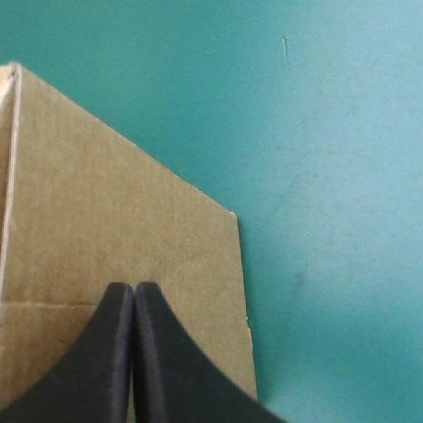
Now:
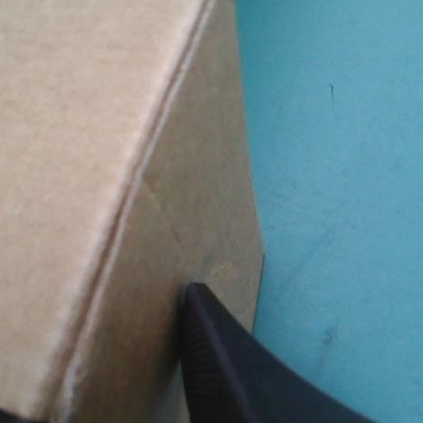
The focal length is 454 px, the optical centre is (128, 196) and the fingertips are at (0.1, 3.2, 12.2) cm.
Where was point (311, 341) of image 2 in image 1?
[285, 286]
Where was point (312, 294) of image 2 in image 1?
[283, 244]
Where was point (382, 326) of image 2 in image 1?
[347, 264]
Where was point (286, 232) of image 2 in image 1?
[255, 190]
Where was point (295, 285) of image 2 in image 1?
[267, 237]
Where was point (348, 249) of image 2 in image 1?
[312, 196]
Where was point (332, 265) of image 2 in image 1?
[297, 214]
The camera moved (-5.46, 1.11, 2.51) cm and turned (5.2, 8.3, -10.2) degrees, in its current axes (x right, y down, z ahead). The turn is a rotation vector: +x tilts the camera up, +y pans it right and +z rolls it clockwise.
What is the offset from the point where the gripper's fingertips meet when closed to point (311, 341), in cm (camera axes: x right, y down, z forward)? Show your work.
In image 1: (285, 286)
Lens distortion: small
Corrected for the turn = (285, 286) rotated by (-5.2, -8.3, 10.2) degrees = (196, 346)
Shift in x = 196 - 311 = -115 px
Pixels from centre = 196 - 128 = 68 px
Depth = (focal length * move right - pixels from centre * move ahead) / shift = (454 * (-5.46) - 68 * 2.51) / (-115) = (-2478.84 - 170.68) / (-115) = -2649.52 / (-115) = 23.0 cm
Right of the camera = (x - centre x) * depth / focal length = (311 - 128) * 23.0 / 454 = 9.3 cm
Down from the camera = (y - centre y) * depth / focal length = (341 - 196) * 23.0 / 454 = 7.3 cm
From the fingertips = (right, down, depth) - fingertips = (9.3, 7.3, 23.0) - (0.1, 3.2, 12.2) = (9.2, 4.1, 10.8) cm
Between the fingers? no
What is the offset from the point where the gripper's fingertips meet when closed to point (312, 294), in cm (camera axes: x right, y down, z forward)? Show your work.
In image 1: (283, 244)
Lens distortion: small
Corrected for the turn = (283, 244) rotated by (-5.2, -8.3, 10.2) degrees = (201, 304)
Shift in x = 201 - 312 = -111 px
Pixels from centre = 201 - 128 = 73 px
Depth = (focal length * move right - pixels from centre * move ahead) / shift = (454 * (-5.46) - 73 * 2.51) / (-111) = (-2478.84 - 183.23) / (-111) = -2662.07 / (-111) = 24.0 cm
Right of the camera = (x - centre x) * depth / focal length = (312 - 128) * 24.0 / 454 = 9.7 cm
Down from the camera = (y - centre y) * depth / focal length = (294 - 196) * 24.0 / 454 = 5.2 cm
From the fingertips = (right, down, depth) - fingertips = (9.7, 5.2, 24.0) - (0.1, 3.2, 12.2) = (9.6, 2.0, 11.8) cm
Between the fingers? no
